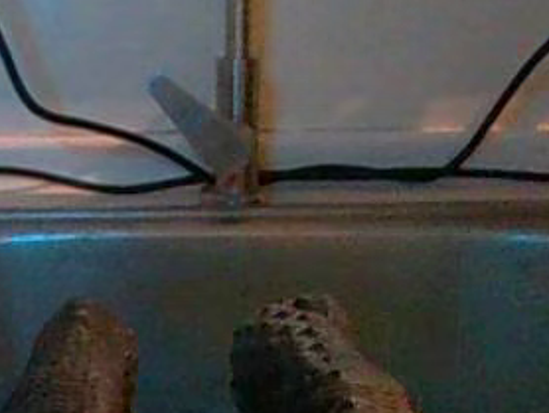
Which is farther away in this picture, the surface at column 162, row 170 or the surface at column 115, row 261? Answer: The surface at column 162, row 170
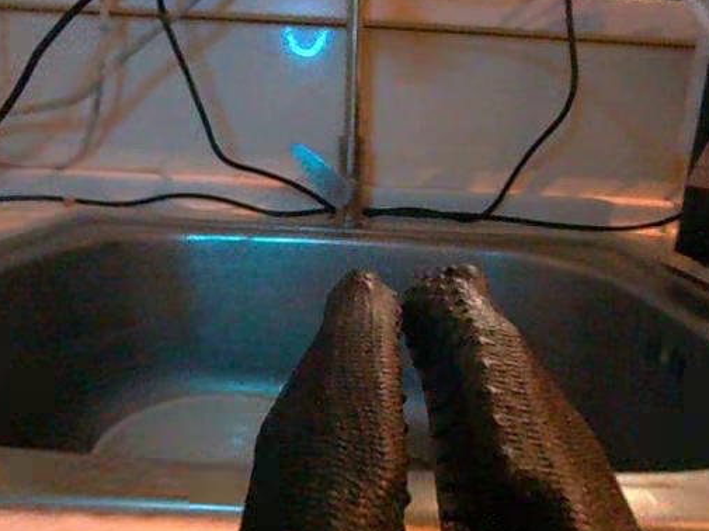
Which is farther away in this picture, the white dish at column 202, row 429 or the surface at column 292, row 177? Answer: The surface at column 292, row 177
